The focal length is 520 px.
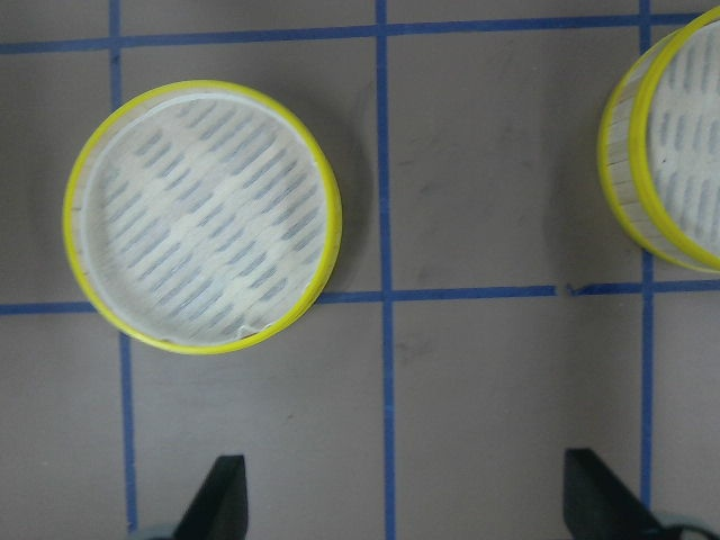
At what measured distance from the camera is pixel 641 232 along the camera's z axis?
0.445 m

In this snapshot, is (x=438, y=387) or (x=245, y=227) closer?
(x=245, y=227)

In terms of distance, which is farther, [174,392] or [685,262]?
[174,392]

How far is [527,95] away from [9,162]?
1.563 ft

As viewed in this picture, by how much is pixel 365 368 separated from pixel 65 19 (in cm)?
41.9

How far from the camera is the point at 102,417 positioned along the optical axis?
48.7cm

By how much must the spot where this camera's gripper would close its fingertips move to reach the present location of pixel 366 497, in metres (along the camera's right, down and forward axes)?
(-0.011, 0.157, 0.328)

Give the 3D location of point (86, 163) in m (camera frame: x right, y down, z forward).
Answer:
(-0.227, -0.083, 0.420)

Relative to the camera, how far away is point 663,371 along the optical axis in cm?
47.9

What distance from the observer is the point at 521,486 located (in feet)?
1.594

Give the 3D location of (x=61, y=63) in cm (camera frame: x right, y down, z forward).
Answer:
(-27.8, -18.5, 47.0)

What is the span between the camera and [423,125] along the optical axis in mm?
470

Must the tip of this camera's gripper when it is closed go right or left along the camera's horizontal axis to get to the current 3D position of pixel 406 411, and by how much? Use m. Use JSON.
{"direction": "right", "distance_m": 0.026}

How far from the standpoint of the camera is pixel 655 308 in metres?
0.477

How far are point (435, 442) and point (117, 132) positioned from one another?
0.388m

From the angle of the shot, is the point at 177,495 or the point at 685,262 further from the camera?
the point at 177,495

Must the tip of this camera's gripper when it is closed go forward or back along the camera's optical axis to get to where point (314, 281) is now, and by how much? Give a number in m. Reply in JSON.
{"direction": "forward", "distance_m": 0.271}

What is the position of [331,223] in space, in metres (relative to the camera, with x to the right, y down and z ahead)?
(-0.029, -0.036, 0.427)

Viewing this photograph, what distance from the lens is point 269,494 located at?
489mm

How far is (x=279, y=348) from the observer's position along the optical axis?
48.1cm

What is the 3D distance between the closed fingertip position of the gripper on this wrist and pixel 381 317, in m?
0.320

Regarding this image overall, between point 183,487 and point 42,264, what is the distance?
24.6 cm

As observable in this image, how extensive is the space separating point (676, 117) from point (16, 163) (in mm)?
591

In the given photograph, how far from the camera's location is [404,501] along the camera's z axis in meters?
0.488

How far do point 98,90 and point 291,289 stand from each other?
255 mm
